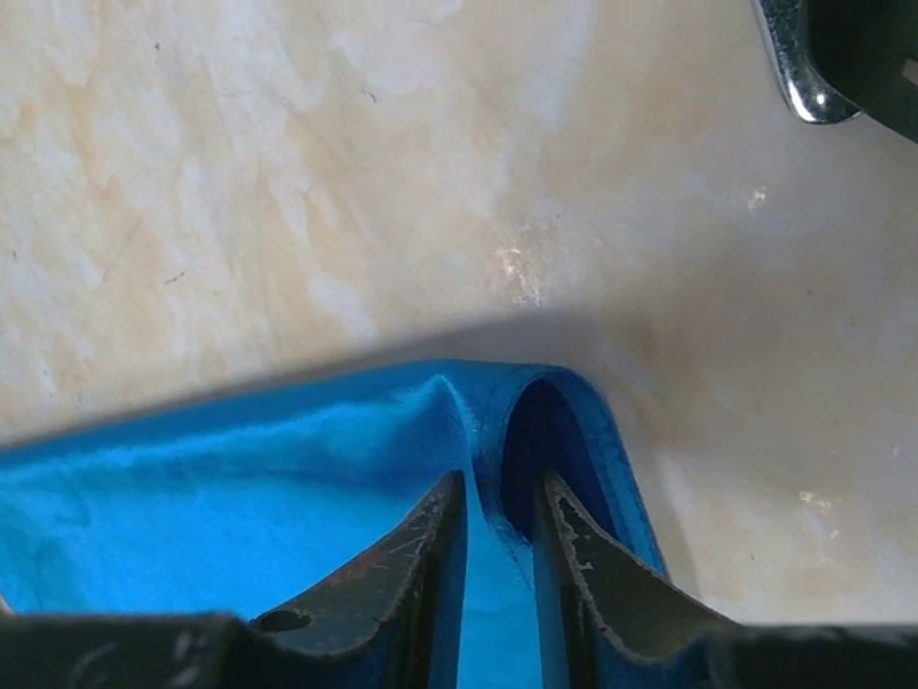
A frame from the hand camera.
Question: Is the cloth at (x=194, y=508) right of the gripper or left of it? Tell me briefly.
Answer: My answer: left.

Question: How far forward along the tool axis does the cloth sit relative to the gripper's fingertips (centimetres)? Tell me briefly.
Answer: About 6 cm, forward only.

